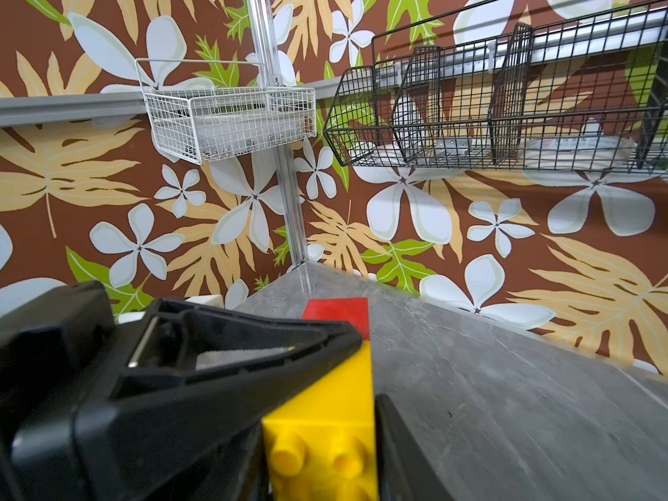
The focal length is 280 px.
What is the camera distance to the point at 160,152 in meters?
0.505

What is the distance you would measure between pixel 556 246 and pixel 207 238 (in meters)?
0.638

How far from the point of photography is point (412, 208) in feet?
1.847

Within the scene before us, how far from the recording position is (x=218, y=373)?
0.237 feet

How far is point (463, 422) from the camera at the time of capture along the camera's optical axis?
0.364 m

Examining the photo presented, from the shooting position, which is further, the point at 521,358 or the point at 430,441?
the point at 521,358

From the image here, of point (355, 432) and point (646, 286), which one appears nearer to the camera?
point (355, 432)

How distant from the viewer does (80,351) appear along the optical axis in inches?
2.78

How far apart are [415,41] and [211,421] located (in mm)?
531

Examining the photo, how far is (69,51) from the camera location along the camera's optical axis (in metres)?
0.387

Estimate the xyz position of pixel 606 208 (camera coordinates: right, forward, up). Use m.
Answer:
(0.360, 0.388, 0.052)

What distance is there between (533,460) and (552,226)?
292mm

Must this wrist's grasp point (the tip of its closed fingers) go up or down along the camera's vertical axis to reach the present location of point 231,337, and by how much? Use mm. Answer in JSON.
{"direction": "up", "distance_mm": 19}

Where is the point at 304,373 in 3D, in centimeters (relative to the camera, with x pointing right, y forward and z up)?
(-0.9, 8.6, -3.5)

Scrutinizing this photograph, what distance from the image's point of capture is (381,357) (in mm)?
466

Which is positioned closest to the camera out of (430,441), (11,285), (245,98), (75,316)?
(75,316)

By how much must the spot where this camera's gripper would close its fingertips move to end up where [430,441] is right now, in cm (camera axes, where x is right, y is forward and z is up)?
(11.9, 25.2, -16.5)

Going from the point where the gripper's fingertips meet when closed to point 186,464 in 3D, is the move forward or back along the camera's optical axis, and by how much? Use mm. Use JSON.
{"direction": "back", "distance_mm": 31}

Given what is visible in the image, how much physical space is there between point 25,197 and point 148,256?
185 millimetres

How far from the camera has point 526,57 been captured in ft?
1.161

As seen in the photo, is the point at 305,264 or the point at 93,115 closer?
the point at 93,115

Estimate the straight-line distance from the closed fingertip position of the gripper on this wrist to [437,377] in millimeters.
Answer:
383

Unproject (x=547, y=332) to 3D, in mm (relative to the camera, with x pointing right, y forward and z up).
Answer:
(360, 492, -129)

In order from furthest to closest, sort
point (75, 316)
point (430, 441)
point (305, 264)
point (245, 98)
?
point (305, 264), point (245, 98), point (430, 441), point (75, 316)

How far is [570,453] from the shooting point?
0.323 m

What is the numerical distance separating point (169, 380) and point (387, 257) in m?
0.603

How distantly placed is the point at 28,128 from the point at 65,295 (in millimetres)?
478
